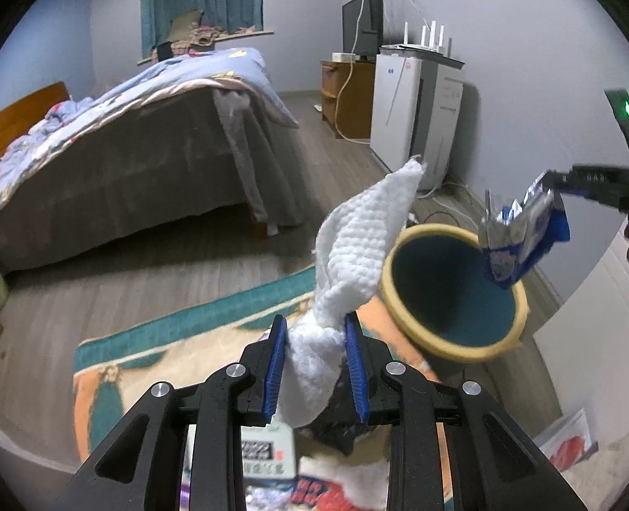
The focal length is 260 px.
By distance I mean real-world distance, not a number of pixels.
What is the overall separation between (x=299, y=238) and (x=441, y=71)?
0.805 m

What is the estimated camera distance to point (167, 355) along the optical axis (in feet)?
0.949

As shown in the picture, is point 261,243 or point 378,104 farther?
point 378,104

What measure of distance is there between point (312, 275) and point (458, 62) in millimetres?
956

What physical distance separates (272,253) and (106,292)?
0.597 m

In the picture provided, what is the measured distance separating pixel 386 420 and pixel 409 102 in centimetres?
98.6

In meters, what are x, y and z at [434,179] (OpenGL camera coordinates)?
(0.525, 0.336, -1.001)

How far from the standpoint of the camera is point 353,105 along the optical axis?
1309mm

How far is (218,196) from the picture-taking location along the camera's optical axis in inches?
26.14

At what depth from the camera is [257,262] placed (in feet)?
2.414

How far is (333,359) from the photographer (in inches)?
4.10

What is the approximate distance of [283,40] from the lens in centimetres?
208.4

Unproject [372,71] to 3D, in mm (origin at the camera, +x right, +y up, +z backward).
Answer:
(326, 1054, -1160)

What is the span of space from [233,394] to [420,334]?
272mm

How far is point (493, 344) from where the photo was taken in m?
0.264

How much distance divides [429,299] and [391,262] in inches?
8.86

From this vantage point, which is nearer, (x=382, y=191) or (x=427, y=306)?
(x=382, y=191)

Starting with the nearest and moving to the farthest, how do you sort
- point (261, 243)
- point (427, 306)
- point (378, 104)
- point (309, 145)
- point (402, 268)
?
point (402, 268) → point (427, 306) → point (261, 243) → point (378, 104) → point (309, 145)

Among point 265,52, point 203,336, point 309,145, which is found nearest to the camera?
point 203,336

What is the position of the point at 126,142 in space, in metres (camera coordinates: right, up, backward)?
(-0.517, 0.312, -0.510)

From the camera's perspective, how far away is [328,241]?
0.116 m

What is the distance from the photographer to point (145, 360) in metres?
0.278
